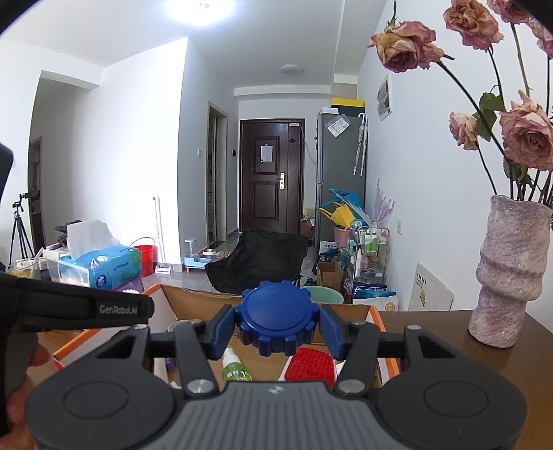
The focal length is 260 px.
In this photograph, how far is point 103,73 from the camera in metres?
2.16

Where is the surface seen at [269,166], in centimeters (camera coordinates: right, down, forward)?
(-14.0, -145.7, 433.6)

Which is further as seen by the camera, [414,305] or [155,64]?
[155,64]

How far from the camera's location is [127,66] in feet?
6.95

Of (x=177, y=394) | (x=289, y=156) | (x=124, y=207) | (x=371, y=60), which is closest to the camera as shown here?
(x=177, y=394)

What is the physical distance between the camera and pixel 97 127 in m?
2.34

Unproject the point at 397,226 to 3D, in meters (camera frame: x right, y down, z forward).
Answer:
(0.811, -0.156, 1.608)

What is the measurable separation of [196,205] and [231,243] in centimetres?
102.1

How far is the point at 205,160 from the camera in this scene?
3.14 meters

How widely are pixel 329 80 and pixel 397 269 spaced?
330.3 centimetres

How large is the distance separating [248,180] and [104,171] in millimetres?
2520

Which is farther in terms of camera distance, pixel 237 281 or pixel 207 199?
pixel 207 199

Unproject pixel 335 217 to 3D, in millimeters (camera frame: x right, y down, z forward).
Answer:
(562, -314, 2475)

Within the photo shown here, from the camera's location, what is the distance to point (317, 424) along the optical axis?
1.70 inches

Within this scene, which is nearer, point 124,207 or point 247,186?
point 124,207

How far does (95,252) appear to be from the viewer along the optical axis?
34.3 cm

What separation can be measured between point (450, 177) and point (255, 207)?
3847 millimetres

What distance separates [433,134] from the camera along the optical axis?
101.7 centimetres

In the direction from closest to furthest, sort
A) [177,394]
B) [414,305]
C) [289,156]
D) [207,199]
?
[177,394], [414,305], [207,199], [289,156]

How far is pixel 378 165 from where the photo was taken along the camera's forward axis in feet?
6.98

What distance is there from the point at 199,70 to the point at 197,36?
485mm

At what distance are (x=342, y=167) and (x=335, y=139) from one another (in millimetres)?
321

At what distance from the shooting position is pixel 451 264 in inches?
35.22
